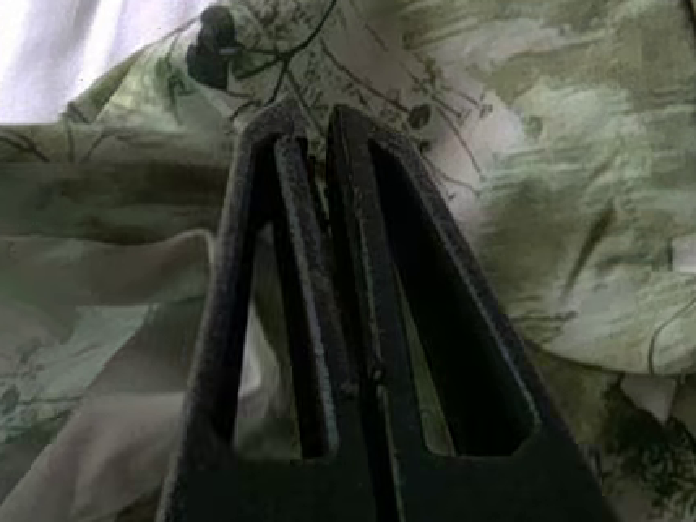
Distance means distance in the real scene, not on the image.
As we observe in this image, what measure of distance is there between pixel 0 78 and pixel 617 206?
333mm

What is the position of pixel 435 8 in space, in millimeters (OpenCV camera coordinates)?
(29, -86, 353)

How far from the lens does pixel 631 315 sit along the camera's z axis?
32.2cm

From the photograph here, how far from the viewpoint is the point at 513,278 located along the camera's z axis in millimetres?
342

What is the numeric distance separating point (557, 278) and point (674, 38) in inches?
3.18

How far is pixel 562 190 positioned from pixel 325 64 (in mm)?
92

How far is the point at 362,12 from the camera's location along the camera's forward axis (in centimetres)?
35.8

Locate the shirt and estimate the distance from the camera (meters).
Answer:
(597, 125), 0.321 meters

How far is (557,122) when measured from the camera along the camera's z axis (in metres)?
0.33

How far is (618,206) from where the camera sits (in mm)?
320

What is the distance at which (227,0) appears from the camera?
351 millimetres

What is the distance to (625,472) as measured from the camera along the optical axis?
343mm

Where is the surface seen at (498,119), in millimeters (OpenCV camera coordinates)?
(49, -47, 347)

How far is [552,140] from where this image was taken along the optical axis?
0.33 m
